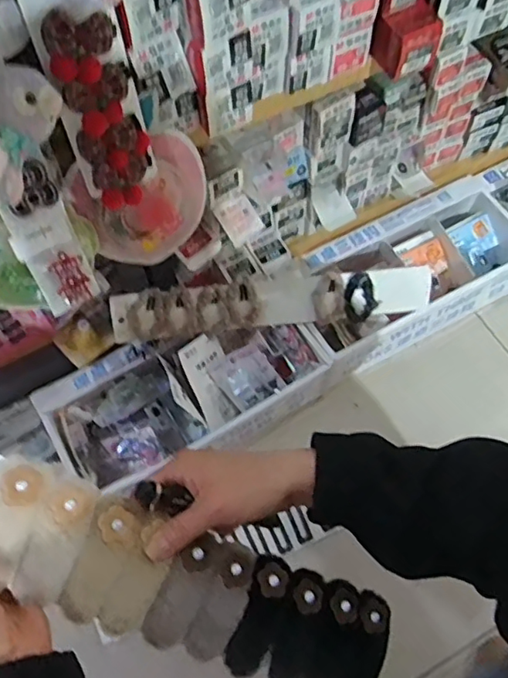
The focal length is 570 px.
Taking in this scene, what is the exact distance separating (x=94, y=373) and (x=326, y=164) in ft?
1.37

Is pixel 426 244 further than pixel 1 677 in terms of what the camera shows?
Yes

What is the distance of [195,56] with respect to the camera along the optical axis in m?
0.49

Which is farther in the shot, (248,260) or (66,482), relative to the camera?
(248,260)

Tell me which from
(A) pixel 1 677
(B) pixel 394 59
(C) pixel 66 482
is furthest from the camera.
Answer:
(B) pixel 394 59

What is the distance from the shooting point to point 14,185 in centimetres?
40.5

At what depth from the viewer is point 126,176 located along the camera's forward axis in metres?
0.48

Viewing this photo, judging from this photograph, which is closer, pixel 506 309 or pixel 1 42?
pixel 1 42

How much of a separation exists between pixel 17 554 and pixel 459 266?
29.28 inches

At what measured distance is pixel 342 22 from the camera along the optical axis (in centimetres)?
54.2

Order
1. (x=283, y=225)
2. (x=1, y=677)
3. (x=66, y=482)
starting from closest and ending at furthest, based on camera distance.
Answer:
(x=1, y=677) < (x=66, y=482) < (x=283, y=225)

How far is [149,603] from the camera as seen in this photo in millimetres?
383

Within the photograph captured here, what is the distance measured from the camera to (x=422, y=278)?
31.07 inches

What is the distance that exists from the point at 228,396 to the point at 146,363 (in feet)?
0.41

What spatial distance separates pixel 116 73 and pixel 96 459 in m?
0.50

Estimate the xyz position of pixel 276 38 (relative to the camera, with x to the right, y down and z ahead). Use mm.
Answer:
(20, -268, 523)

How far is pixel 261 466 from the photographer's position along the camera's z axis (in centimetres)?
41.1

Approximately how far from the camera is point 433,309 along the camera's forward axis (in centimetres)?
82.9

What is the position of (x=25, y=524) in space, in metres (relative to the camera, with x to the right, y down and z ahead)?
(-0.149, 0.121, 0.363)

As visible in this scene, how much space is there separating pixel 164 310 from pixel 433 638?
0.54 m

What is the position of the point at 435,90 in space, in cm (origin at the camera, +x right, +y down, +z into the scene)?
(23.4, -32.1, 75.2)

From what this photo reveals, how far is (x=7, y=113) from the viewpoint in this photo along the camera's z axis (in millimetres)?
378

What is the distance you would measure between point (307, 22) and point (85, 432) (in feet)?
1.79
